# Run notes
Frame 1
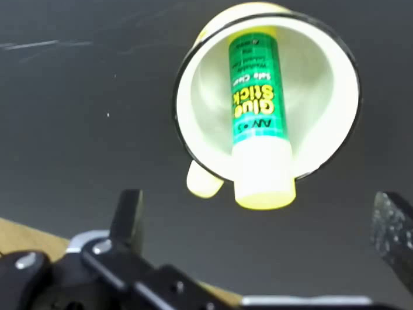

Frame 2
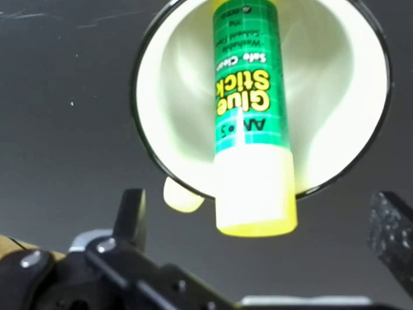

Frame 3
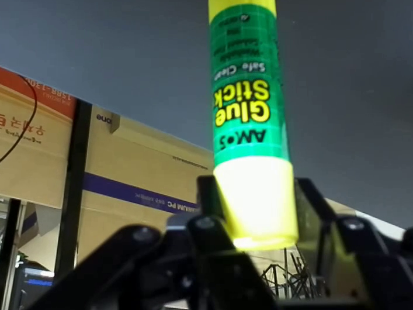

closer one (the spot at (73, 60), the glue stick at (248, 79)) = the glue stick at (248, 79)
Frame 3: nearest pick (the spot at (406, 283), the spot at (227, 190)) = the spot at (406, 283)
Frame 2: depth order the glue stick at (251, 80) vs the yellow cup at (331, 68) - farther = the yellow cup
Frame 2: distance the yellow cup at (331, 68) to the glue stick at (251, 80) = 0.05 m
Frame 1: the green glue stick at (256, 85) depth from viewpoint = 0.23 m
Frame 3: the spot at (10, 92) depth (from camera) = 1.23 m
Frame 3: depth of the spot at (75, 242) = 1.18 m
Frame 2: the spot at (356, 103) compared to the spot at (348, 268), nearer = the spot at (356, 103)
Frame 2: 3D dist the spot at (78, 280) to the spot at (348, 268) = 0.26 m
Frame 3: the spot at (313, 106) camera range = 0.29 m
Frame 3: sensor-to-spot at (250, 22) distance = 0.18 m
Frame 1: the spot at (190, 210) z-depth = 0.36 m
